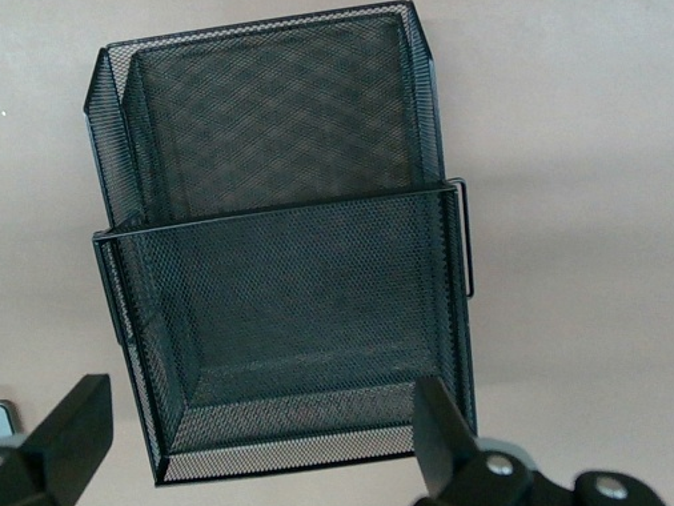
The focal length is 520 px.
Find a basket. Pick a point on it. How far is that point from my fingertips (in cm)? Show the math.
Where the fingertips would meet: pixel (267, 390), depth ≈ 16.4 cm
Basket: pixel (281, 260), depth ≈ 50.3 cm
Ahead = object depth - fingertip depth = 50.3 - 16.4 = 33.9 cm
Right of the fingertips ≈ -0.9 cm
Down from the fingertips ≈ -0.4 cm
Distance = √(ahead² + right² + down²) = √(33.9² + (-0.9)² + (-0.4)²) = 33.9 cm
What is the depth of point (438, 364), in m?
0.460
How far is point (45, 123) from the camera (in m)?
0.484
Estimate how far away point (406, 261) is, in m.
0.502
